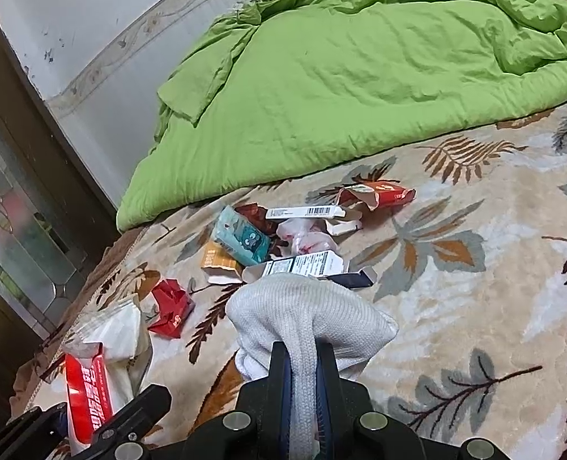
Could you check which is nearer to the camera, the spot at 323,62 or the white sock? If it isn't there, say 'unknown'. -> The white sock
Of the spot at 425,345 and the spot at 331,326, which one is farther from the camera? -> The spot at 425,345
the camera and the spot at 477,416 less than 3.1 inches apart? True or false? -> False
